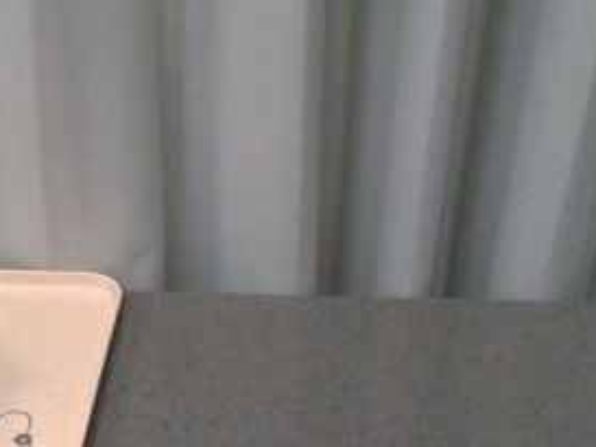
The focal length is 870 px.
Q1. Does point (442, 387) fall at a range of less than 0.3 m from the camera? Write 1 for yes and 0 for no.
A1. 0

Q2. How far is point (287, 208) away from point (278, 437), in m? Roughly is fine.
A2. 0.19 m

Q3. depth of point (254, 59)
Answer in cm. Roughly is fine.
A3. It's 61 cm away.

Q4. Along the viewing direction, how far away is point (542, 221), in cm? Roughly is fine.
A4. Estimated at 67 cm.

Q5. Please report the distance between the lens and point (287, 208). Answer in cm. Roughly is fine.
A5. The depth is 65 cm.

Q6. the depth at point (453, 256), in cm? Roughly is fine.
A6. The depth is 71 cm.

